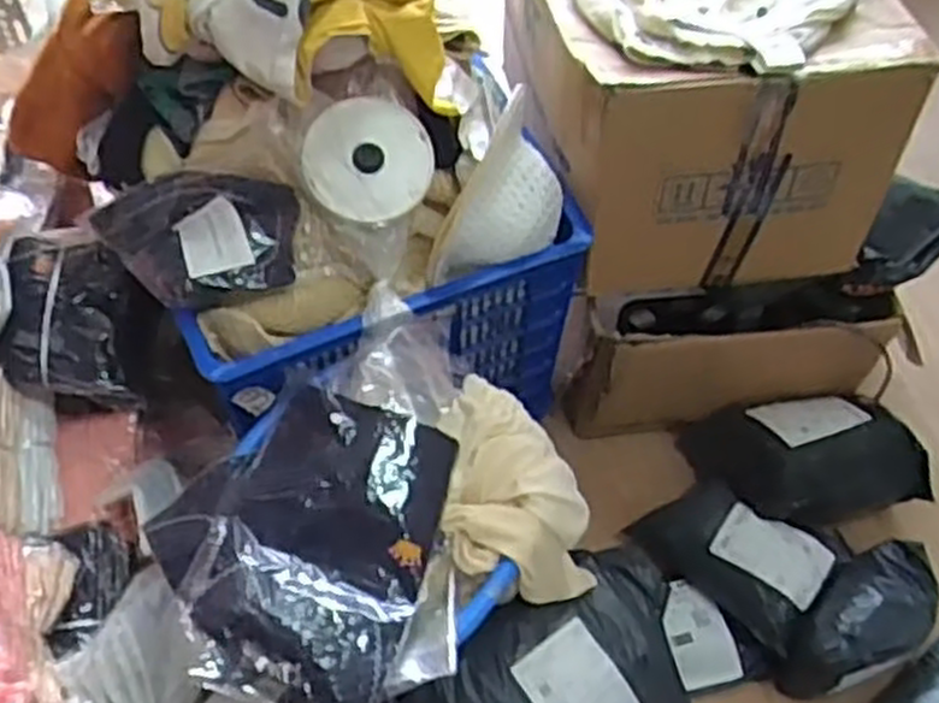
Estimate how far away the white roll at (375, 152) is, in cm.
109.2
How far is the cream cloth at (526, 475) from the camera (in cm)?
107.0
